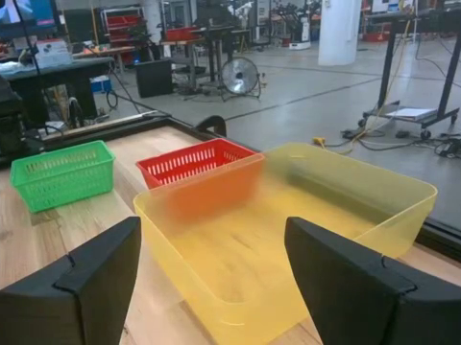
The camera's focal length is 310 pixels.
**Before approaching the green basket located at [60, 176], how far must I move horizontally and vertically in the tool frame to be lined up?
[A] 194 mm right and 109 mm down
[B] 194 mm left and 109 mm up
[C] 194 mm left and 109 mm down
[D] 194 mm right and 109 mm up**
C

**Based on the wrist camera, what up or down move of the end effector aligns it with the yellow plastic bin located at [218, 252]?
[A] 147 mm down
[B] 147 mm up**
A

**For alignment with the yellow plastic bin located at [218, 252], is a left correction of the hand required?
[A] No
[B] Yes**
A

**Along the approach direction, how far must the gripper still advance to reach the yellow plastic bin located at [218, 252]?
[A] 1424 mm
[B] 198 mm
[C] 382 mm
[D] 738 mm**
B

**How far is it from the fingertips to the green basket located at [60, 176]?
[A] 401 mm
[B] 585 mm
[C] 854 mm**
A

